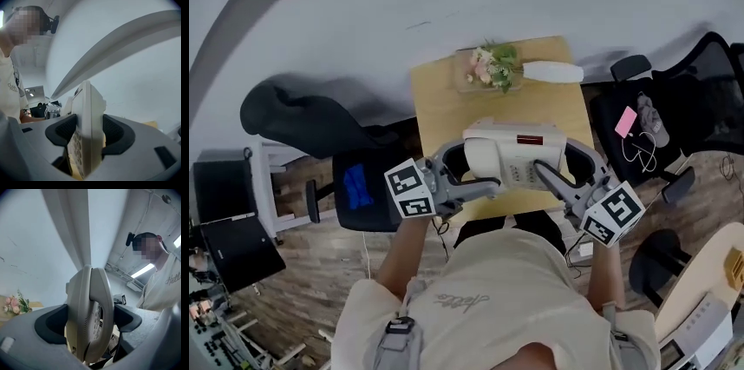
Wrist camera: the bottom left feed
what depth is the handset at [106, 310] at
The depth is 61 mm.
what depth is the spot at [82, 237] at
The depth is 409 mm.
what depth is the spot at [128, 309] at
The depth is 52 mm.
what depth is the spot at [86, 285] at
The depth is 72 mm.
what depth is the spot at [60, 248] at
The depth is 381 mm.
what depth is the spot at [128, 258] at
The depth is 1936 mm.
